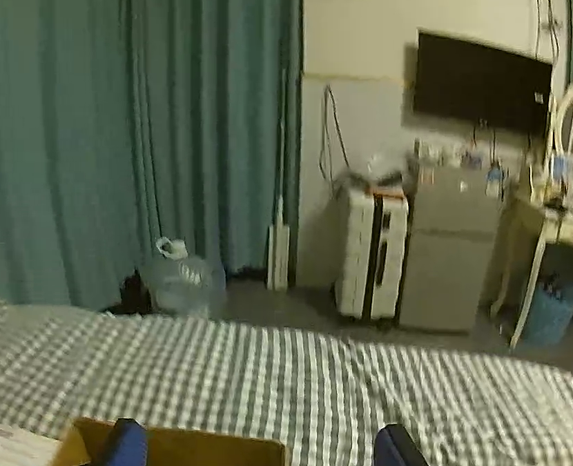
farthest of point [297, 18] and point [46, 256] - Point [297, 18].
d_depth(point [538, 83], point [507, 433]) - 140 cm.
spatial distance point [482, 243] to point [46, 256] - 190 cm.
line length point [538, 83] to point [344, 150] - 113 cm.
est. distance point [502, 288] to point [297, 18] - 177 cm.
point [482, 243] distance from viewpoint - 187 cm.
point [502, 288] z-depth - 211 cm.
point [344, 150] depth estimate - 218 cm.
